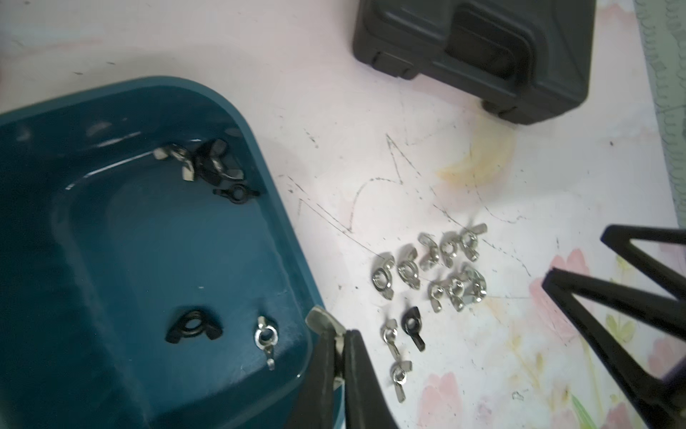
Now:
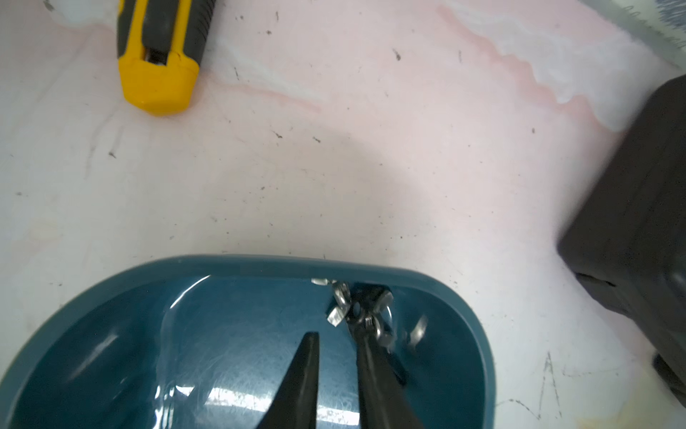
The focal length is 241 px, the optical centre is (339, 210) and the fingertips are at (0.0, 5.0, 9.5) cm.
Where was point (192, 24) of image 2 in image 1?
out of view
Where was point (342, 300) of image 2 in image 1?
[185, 161]
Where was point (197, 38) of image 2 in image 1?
out of view
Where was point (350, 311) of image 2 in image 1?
[197, 166]
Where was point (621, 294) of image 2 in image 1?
[391, 56]
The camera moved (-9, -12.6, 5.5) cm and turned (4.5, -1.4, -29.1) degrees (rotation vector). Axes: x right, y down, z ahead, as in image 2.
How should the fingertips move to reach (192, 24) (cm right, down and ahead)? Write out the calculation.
Same point in image 1: out of view, so can't triangulate
Estimated depth ≈ 11.8 cm
Right of the camera ≈ -7.2 cm
Down from the camera ≈ -8.5 cm
Offset = (right, down, depth) - fingertips = (-7.2, -8.5, 11.8) - (0.0, 5.0, 9.5) = (-7.2, -13.5, 2.3) cm
If I closed now, would that point be between the fingertips? no
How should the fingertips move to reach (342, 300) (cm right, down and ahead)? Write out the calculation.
Same point in image 1: (185, 161)
Lens distortion: small
With the camera's turn undone = (185, 161) rotated by (-4.5, 1.4, 29.1) degrees = (233, 116)
Parallax in y = 116 - 300 = -184 px
Pixels from centre = 116 - 210 = -94 px
Depth = (focal length · move down - pixels from centre · move ahead) / parallax = (241 · (-12.6) - (-94) · 5.5) / (-184) = (-3036.6 - (-517)) / (-184) = -2519.6 / (-184) = 13.7 cm
Right of the camera ≈ 0.2 cm
Down from the camera ≈ 4.8 cm
Offset = (right, down, depth) - fingertips = (0.2, 4.8, 13.7) - (0.0, 5.0, 9.5) = (0.2, -0.2, 4.2) cm
If I closed now, would that point be between the fingertips? no
